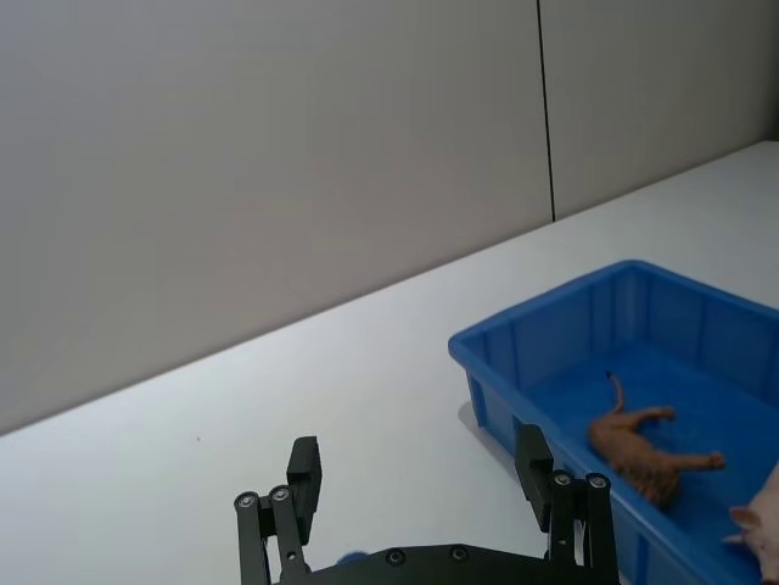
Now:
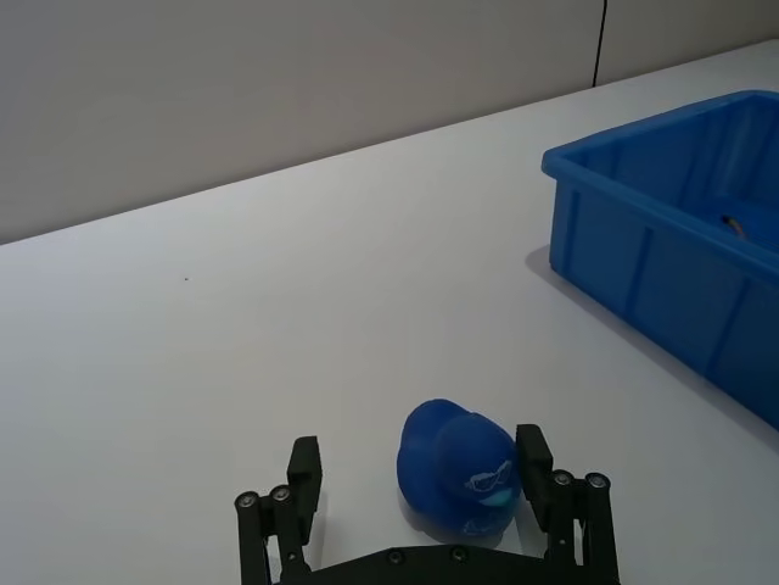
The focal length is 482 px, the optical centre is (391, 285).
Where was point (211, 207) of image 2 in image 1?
[223, 370]
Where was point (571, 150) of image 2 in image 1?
[469, 334]
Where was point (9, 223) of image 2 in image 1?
[71, 395]
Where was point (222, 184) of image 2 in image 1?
[234, 344]
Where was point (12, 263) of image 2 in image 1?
[72, 431]
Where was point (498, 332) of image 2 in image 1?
[423, 485]
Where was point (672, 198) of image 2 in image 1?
[581, 348]
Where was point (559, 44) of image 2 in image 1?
[512, 193]
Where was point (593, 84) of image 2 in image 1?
[552, 218]
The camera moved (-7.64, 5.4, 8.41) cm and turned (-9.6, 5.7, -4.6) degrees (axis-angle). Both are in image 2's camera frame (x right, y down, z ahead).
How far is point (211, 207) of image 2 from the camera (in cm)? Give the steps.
In image 1: (223, 370)
Lens distortion: small
Corrected for the turn = (223, 370) rotated by (9.6, -5.7, 4.6) degrees = (166, 274)
Shift in y = 274 - 207 = 67 px
Pixels from centre = 274 - 285 = -11 px
Depth = (focal length * move down - pixels from centre * move ahead) / shift = (482 * 5.4 - (-11) * 8.41) / 67 = (2602.8 - (-92.51)) / 67 = 2695.31 / 67 = 40.2 cm
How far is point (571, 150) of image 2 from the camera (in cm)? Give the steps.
In image 1: (469, 334)
Lens distortion: small
Corrected for the turn = (469, 334) rotated by (9.6, -5.7, 4.6) degrees = (419, 257)
Shift in x = 419 - 571 = -152 px
Pixels from centre = 419 - 391 = 28 px
Depth = (focal length * move right - pixels from centre * move ahead) / shift = (482 * (-7.64) - 28 * 8.41) / (-152) = (-3682.48 - 235.48) / (-152) = -3917.96 / (-152) = 25.8 cm
